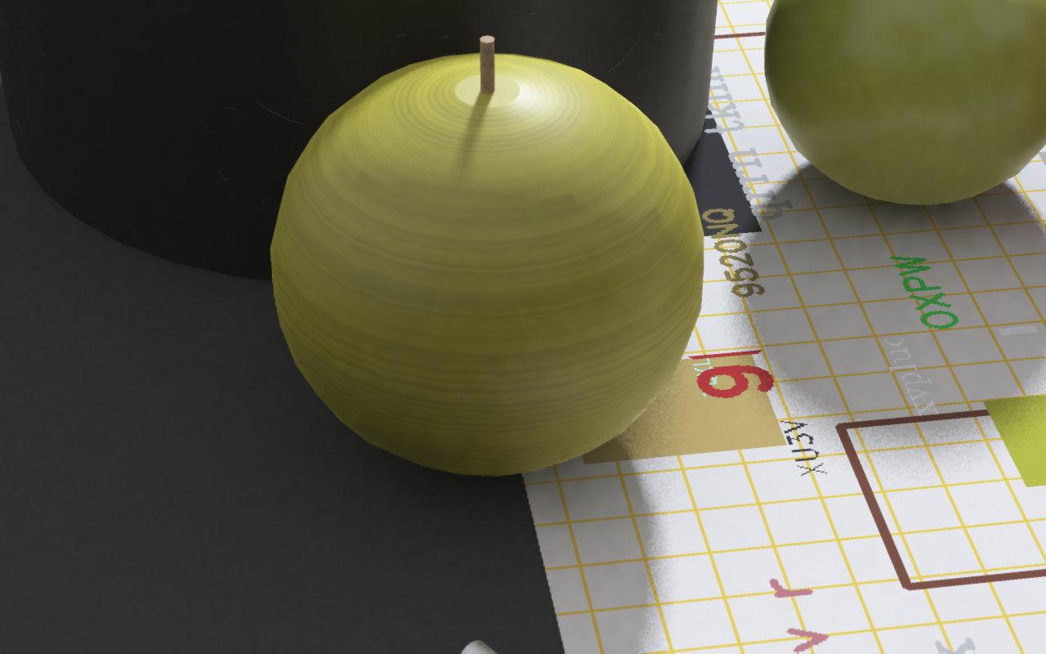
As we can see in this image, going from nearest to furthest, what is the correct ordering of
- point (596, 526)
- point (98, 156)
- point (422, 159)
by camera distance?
point (422, 159), point (596, 526), point (98, 156)

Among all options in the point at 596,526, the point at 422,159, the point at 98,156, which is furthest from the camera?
the point at 98,156

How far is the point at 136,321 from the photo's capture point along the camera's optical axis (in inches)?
18.67

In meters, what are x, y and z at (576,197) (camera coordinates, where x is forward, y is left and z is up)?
(0.392, -0.009, 0.022)

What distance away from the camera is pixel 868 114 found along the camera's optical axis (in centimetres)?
47.6

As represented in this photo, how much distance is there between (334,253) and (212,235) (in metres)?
0.091

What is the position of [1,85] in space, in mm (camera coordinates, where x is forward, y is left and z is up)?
(551, 124, 57)

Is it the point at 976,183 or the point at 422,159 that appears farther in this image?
the point at 976,183

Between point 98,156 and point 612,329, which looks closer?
point 612,329

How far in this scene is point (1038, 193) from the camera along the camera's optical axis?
514mm

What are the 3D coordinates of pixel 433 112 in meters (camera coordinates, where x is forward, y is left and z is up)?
(0.401, 0.016, 0.037)

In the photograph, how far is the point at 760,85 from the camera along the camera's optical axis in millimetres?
552

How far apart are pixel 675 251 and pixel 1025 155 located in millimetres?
118

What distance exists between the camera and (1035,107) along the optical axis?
0.479 meters

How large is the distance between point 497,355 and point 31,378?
0.116 meters

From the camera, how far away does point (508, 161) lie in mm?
392

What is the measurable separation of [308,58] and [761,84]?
0.141 metres

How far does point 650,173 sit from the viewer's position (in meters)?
0.405

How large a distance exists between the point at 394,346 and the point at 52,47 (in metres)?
0.128

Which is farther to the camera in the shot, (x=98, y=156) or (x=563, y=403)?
(x=98, y=156)

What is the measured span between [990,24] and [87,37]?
18.3 cm

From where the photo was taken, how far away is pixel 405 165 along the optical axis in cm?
39.4

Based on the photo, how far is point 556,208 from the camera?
1.281ft
